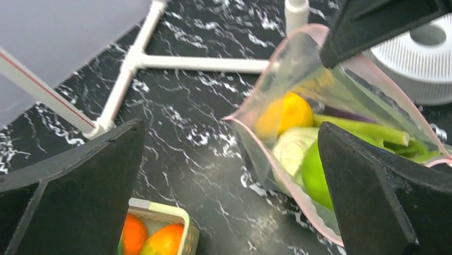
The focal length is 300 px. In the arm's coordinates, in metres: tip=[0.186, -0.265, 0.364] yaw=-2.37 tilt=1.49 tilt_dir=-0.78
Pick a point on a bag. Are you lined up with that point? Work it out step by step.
Bag: pixel (352, 90)
Where the gripper would land, going straight down: (276, 239)
Error right in the picture ~ 0.089 m
Error up in the picture ~ 0.082 m
Picture right, in the arm's axes = (cos(yaw), sin(yaw)) = (cos(-2.37), sin(-2.37)) = (-0.717, -0.697)
Picture up, in the arm's axes = (-sin(yaw), cos(yaw)) = (0.697, -0.717)
Move = error right * picture right + error up * picture up = 0.089 * (-0.717, -0.697) + 0.082 * (0.697, -0.717) = (-0.007, -0.121) m
Goal = tip + move = (0.186, -0.265) + (-0.007, -0.121) = (0.179, -0.386) m
Distance to move = sqrt((-0.007)**2 + (-0.121)**2) = 0.121 m
Lined up (within 0.02 m)? 0.121 >= 0.02, so no
